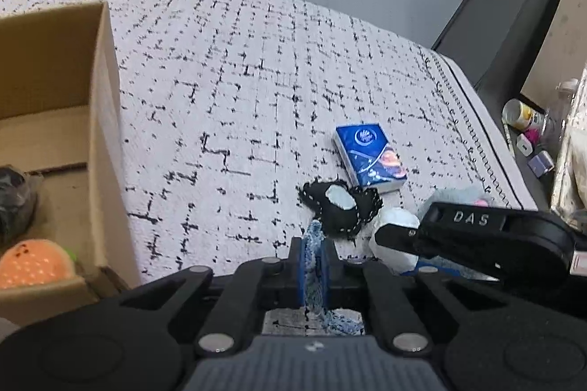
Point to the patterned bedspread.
[228, 70]
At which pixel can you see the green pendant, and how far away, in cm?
This photo doesn't show any green pendant.
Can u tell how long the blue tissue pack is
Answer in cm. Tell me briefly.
Somewhere around 7.7 cm.
